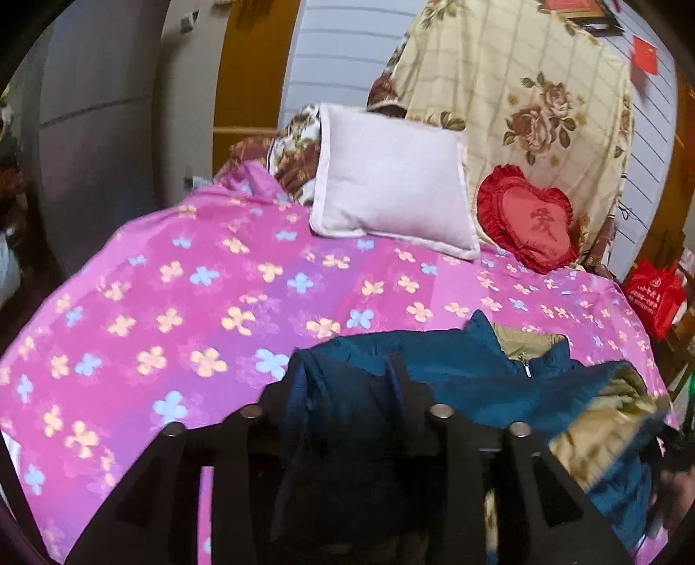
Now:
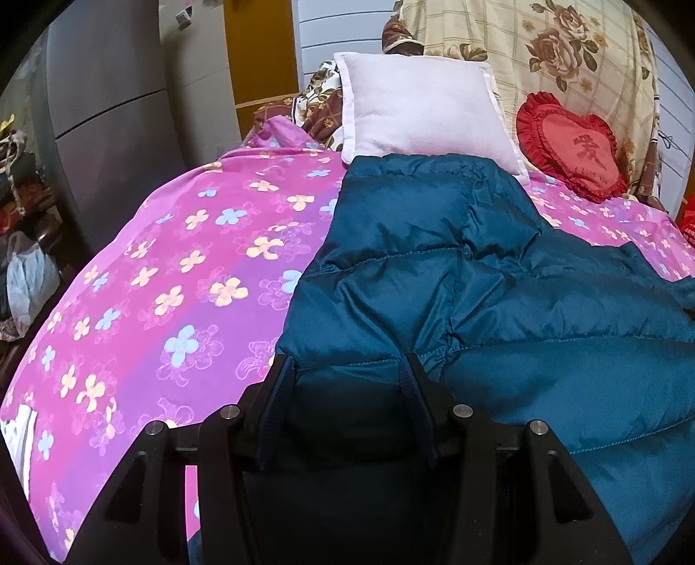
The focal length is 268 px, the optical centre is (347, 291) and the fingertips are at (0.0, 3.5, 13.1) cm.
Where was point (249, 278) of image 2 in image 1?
[227, 352]
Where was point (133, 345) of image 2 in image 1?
[120, 400]
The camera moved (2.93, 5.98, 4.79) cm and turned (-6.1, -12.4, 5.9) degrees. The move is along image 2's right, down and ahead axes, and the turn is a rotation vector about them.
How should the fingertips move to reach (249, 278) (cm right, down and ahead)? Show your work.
Same point in image 1: (227, 352)
Lens distortion: too large to triangulate
Depth ≈ 25.0 cm
Right of the camera ≈ -9.6 cm
Down from the camera ≈ -1.3 cm
From the fingertips = (right, down, depth) - fingertips = (-9.6, -1.3, 25.0) - (0.0, 3.5, 13.1) = (-9.6, -4.8, 11.9) cm
Between the fingers? no
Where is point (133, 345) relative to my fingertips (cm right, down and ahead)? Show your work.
Same point in image 1: (120, 400)
Lens distortion: too large to triangulate
Depth ≈ 19.2 cm
Right of the camera ≈ -20.6 cm
Down from the camera ≈ 5.2 cm
From the fingertips = (right, down, depth) - fingertips = (-20.6, 5.2, 19.2) - (0.0, 3.5, 13.1) = (-20.6, 1.7, 6.1) cm
Between the fingers? no
